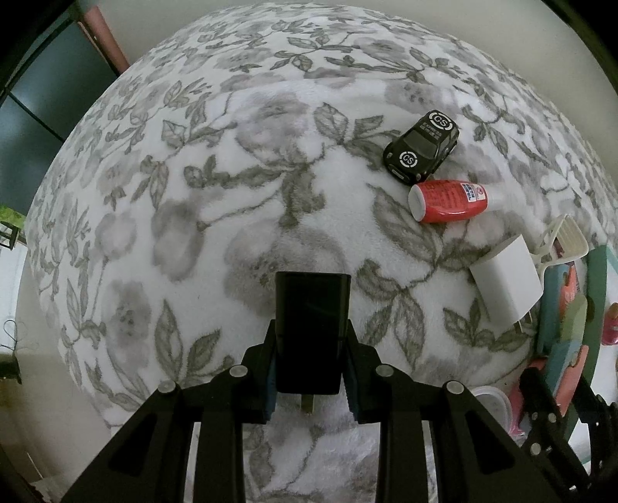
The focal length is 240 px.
what depth is the spot at (434, 321) at
(A) 246mm
(B) 121mm
B
what depth is the spot at (236, 450) at
(A) 46mm
(B) 91mm
(C) 180mm
A
what depth is the spot at (288, 121) at
(A) 158mm
(B) 105mm
A
what depth is the spot at (192, 83) at
(A) 192mm
(B) 369mm
(C) 709mm
A
